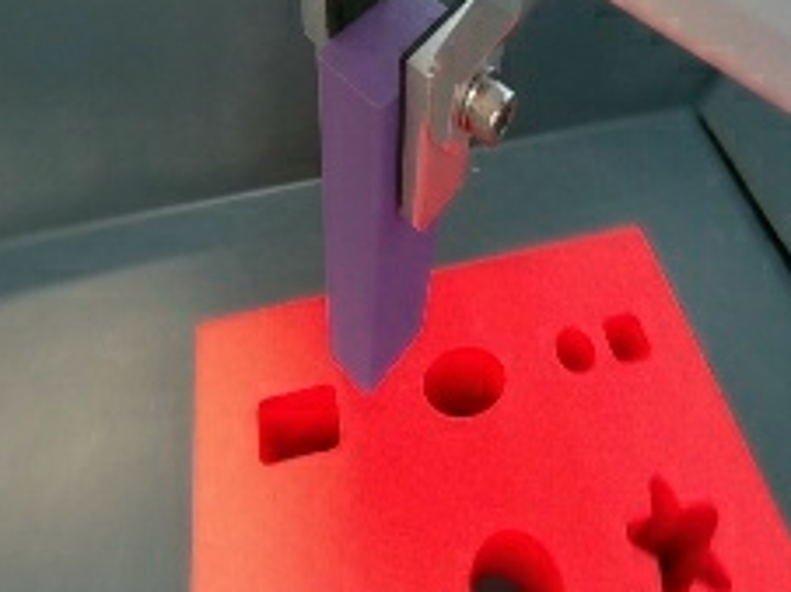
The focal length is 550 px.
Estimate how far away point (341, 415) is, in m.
0.24
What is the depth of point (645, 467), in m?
0.22
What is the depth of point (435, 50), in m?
0.12
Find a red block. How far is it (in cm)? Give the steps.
Pixel: (554, 460)
Endpoints: (197, 474), (757, 474)
Size in the image = 757 - 197 = 560 px
Real size: about 22.9 cm
Depth = focal length * real size / size in the image = 550 * 22.9 / 560 = 22.5 cm
